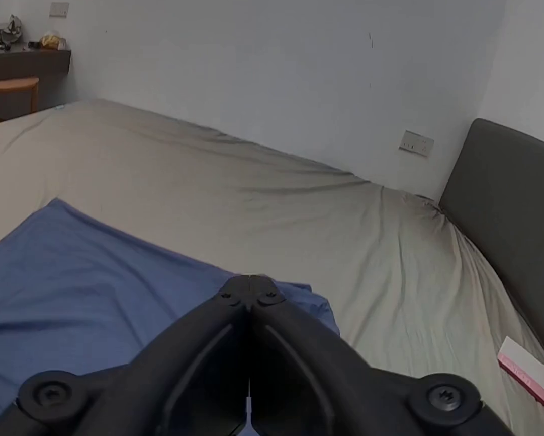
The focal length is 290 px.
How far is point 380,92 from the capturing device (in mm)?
1198

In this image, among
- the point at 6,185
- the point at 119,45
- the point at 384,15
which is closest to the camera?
the point at 6,185

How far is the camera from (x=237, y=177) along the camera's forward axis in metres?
0.990

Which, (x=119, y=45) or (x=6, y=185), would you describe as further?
(x=119, y=45)

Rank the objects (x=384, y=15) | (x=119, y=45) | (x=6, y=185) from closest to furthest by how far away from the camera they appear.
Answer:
(x=6, y=185)
(x=384, y=15)
(x=119, y=45)

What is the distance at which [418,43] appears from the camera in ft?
3.475

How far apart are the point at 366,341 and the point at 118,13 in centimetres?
172.6

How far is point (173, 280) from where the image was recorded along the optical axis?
0.519 m

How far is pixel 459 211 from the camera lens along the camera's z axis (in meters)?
1.187

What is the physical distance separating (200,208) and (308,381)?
2.391 feet

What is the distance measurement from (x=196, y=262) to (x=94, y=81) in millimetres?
1391

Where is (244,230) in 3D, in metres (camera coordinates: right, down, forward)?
(-0.071, 0.033, 0.737)

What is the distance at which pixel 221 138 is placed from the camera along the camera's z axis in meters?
1.289

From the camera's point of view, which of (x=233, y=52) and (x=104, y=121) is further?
(x=233, y=52)

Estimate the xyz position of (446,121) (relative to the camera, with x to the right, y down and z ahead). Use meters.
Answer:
(0.899, -0.444, 1.222)

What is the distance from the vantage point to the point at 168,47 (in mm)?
1168

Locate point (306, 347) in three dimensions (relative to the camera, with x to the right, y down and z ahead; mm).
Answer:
(10, 36, 74)

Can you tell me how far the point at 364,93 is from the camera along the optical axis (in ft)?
3.967

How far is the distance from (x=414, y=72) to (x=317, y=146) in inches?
23.92

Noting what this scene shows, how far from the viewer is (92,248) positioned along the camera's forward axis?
507 millimetres

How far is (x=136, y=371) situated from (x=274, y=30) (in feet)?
4.475

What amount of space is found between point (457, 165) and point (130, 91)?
177.5cm

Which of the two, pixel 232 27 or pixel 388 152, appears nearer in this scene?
pixel 232 27
